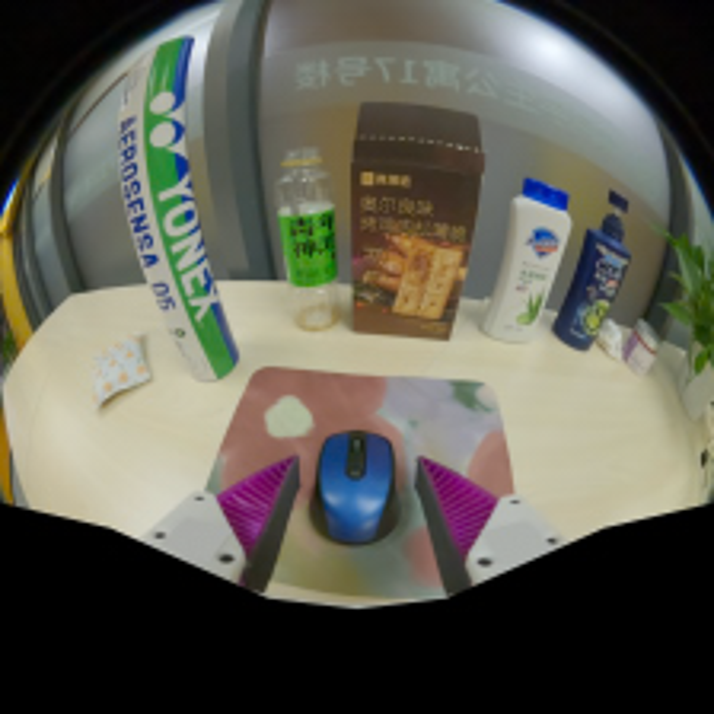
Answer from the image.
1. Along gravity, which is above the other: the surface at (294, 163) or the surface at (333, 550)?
surface at (294, 163)
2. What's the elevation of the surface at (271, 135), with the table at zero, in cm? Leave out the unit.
25.0
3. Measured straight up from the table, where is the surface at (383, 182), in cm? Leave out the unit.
17.7
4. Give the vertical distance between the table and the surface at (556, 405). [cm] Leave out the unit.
0.0
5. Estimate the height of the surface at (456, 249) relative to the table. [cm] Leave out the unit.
11.7
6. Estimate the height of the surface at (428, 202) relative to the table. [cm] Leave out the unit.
16.2
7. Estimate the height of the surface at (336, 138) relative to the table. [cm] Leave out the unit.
22.9
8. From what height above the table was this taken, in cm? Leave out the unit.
21.2
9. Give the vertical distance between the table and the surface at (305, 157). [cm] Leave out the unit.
20.3
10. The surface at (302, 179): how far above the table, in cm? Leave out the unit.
18.0
